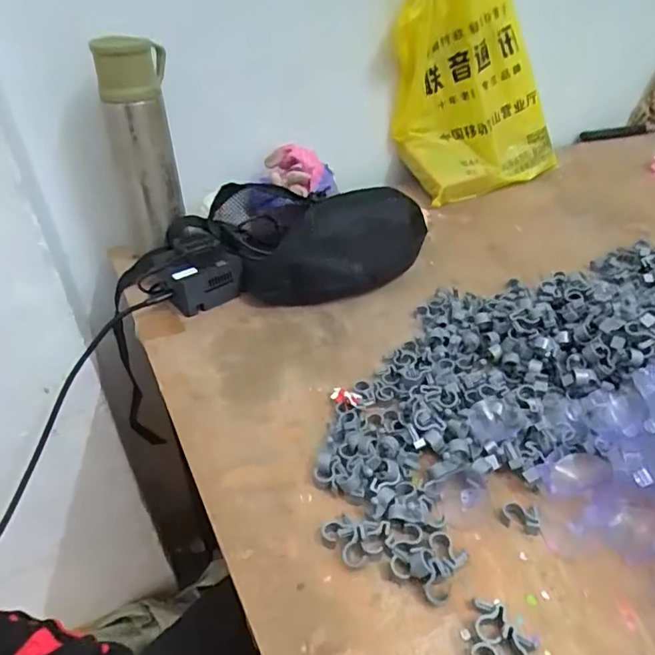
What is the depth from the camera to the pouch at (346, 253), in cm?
60.7
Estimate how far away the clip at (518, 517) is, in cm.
35.7
